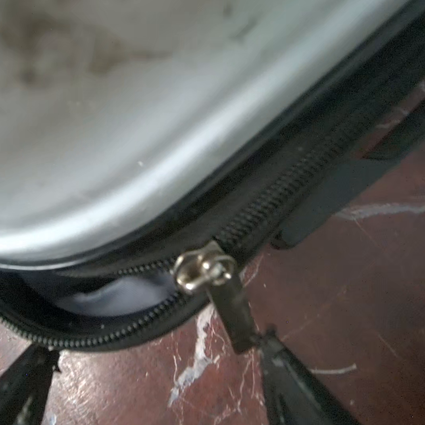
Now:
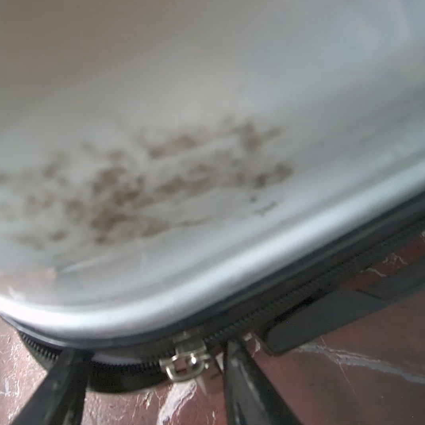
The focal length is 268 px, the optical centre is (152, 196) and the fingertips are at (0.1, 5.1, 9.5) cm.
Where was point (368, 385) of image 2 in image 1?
[383, 228]
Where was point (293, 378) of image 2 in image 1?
[314, 248]
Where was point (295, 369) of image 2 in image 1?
[315, 240]
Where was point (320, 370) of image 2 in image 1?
[338, 232]
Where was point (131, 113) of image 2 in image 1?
out of view
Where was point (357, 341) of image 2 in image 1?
[367, 195]
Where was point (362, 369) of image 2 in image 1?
[376, 217]
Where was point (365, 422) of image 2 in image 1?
[385, 260]
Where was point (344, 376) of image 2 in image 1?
[360, 228]
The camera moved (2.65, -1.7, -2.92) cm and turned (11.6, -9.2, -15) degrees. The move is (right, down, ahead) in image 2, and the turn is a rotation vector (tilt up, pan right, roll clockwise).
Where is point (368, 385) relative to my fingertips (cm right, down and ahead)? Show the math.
Match in image 1: (383, 228)
Lens distortion: small
Without the rotation = (383, 228) rotated by (-11.6, 9.2, 15) degrees = (465, 379)
Disparity in x = 465 - 368 = 97 px
Pixels from centre = 465 - 152 = 313 px
Depth = (focal length · move right - pixels from centre · move ahead) / disparity = (268 · 2.65 - 313 · (-2.92)) / 97 = (710.2 - (-913.96)) / 97 = 1624.16 / 97 = 16.7 cm
Right of the camera ≈ 13.5 cm
Down from the camera ≈ 11.1 cm
From the fingertips = (right, down, depth) - fingertips = (13.5, 11.1, 16.7) - (0.1, 5.1, 9.5) = (13.4, 6.0, 7.2) cm
Would the fingertips close on that exact spot? no
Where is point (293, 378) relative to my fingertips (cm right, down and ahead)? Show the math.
Match in image 1: (314, 248)
Lens distortion: small
Without the rotation = (314, 248) rotated by (-11.6, 9.2, 15) degrees = (365, 374)
Disparity in x = 365 - 293 = 72 px
Pixels from centre = 365 - 152 = 213 px
Depth = (focal length · move right - pixels from centre · move ahead) / disparity = (268 · 2.65 - 213 · (-2.92)) / 72 = (710.2 - (-621.96)) / 72 = 1332.16 / 72 = 18.5 cm
Right of the camera ≈ 9.7 cm
Down from the camera ≈ 11.8 cm
From the fingertips = (right, down, depth) - fingertips = (9.7, 11.8, 18.5) - (0.1, 5.1, 9.5) = (9.6, 6.7, 9.0) cm
Would the fingertips close on that exact spot? no
